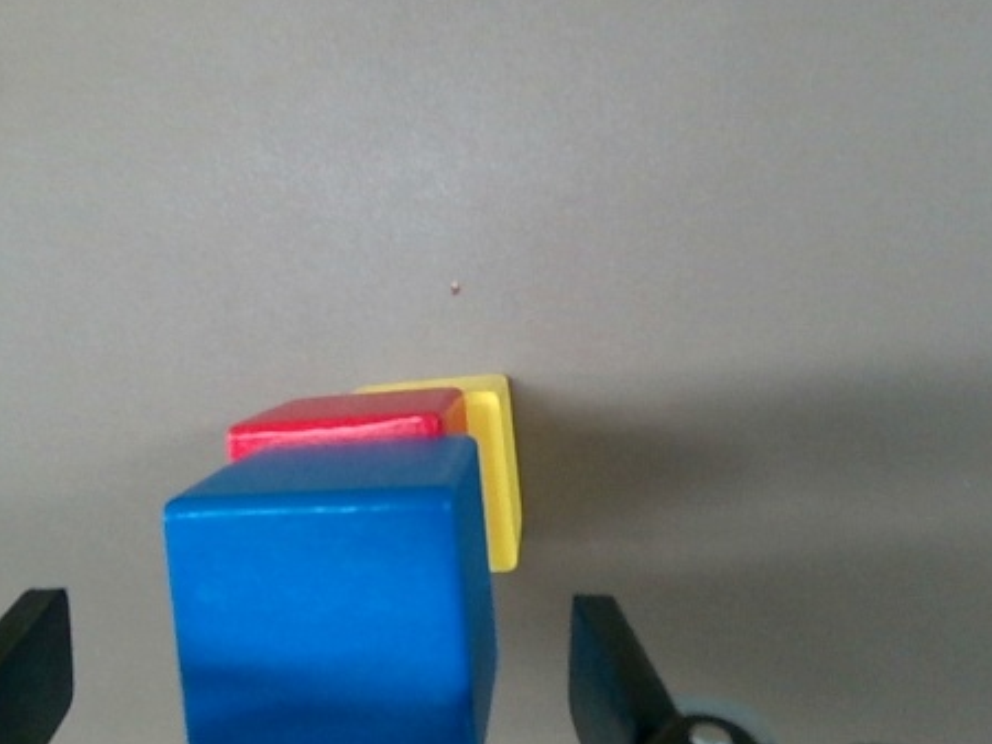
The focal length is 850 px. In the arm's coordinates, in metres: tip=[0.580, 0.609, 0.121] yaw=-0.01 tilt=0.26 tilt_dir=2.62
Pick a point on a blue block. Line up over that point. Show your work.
Blue block: at (331, 608)
Where the gripper would land: (330, 617)
Error right in the image: about 0.008 m
Error up in the image: about 0.011 m
Image right, in the arm's axes = (cos(yaw), sin(yaw)) = (cos(-0.01), sin(-0.01)) = (1.000, -0.010)
Image up, in the arm's axes = (-sin(yaw), cos(yaw)) = (0.010, 1.000)
Move = error right * image right + error up * image up = 0.008 * (1.000, -0.010) + 0.011 * (0.010, 1.000) = (0.008, 0.011) m
Target = tip + move = (0.580, 0.609) + (0.008, 0.011) = (0.588, 0.620) m
Distance to move = sqrt(0.008^2 + 0.011^2) = 0.014 m
Already lined up (within 0.02 m)? 0.014 < 0.02, so yes
